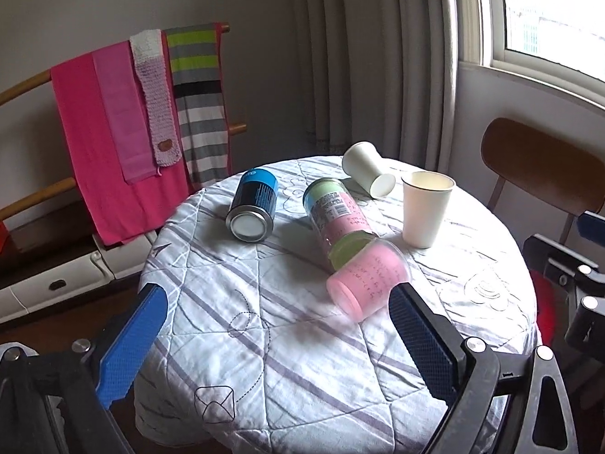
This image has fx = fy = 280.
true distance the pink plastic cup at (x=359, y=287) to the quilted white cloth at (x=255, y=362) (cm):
12
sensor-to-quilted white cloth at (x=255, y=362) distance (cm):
23
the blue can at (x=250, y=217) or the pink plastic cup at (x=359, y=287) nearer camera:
pink plastic cup
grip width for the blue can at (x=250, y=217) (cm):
6
